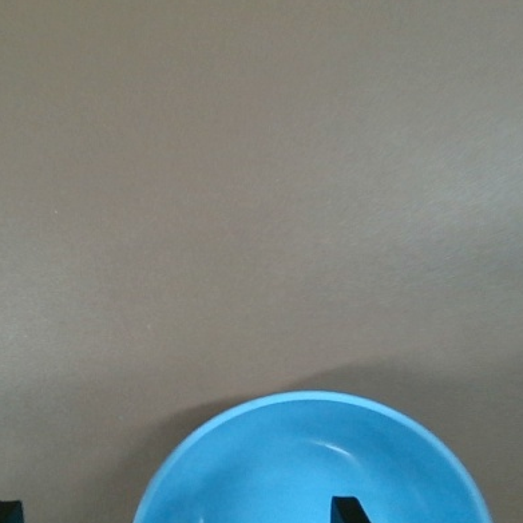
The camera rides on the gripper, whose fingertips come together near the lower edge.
Operator: In which direction and by how much should the end effector translate sideways to align with the bowl near (289, 522)? Measure in mm.
Robot: 44 mm right.
Operator: How much should the hand move up or down, in its own frame, to line up with the bowl near (289, 522)? Measure in mm.
Robot: 36 mm down.
Operator: How far forward is the bowl near (289, 522), measured from the fingertips along where the gripper points? Measure in mm.
Robot: ~62 mm.
